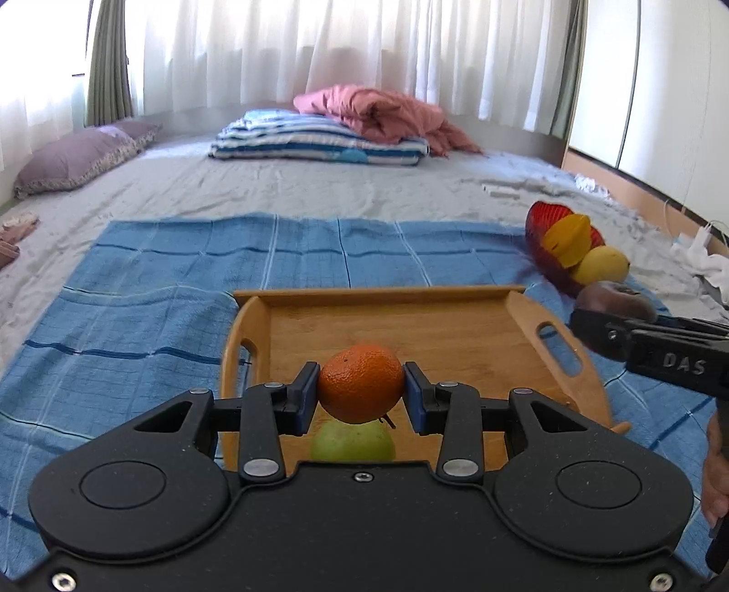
**Question:** I need to know if pixel <247, 204> is closer than 310mm to the camera.
A. Yes B. No
**Answer:** B

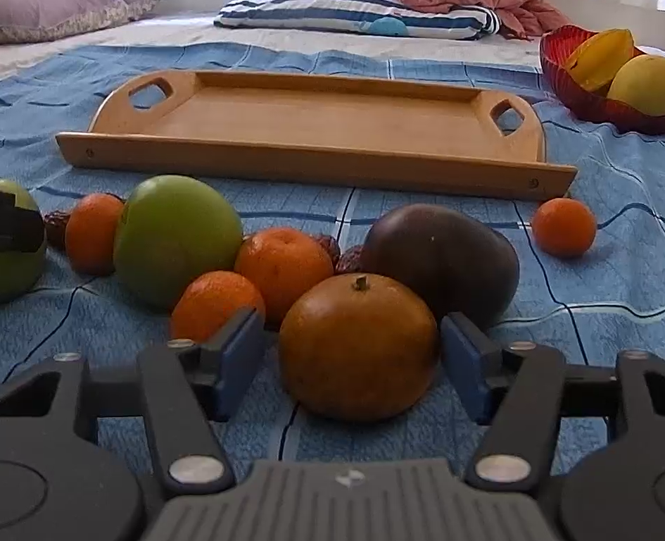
**Question:** I need to know if pixel <581, 36> is closer than 460mm to the camera.
A. Yes B. No
**Answer:** B

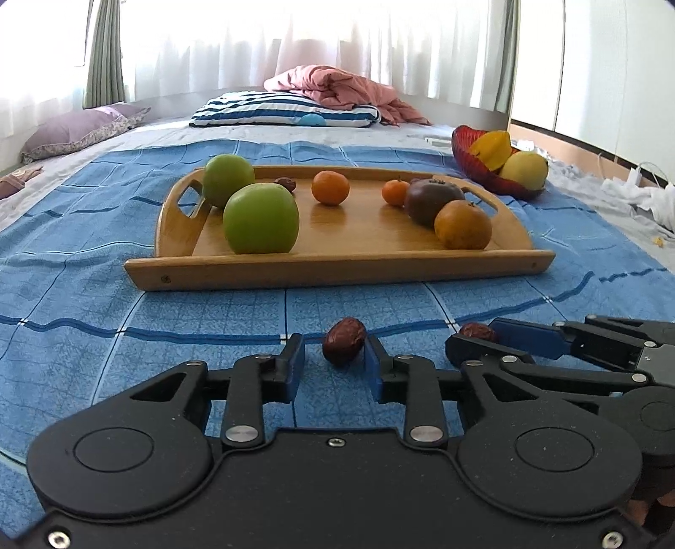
**Question:** I need to know if pixel <540, 164> is closer than 200mm to the camera.
A. No B. Yes
**Answer:** A

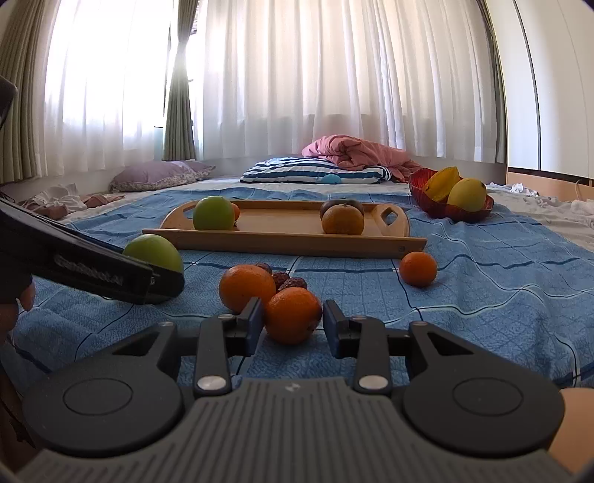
**Question:** I need to know if pixel <347, 206> is closer than 200mm to the camera.
A. Yes B. No
**Answer:** B

